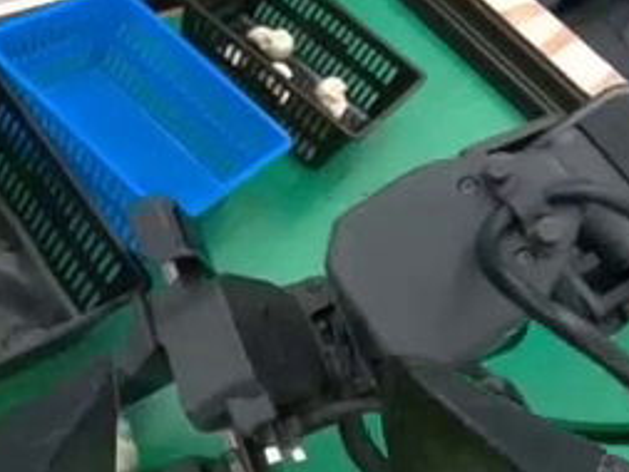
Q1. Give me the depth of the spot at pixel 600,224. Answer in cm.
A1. 27.8cm

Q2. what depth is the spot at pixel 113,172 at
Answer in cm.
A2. 40.1cm

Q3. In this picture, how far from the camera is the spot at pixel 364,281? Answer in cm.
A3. 26.6cm

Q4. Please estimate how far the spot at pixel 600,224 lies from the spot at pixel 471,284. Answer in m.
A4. 0.049m

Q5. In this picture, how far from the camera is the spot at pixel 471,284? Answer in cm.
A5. 26.2cm

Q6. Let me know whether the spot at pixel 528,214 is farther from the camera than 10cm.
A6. yep

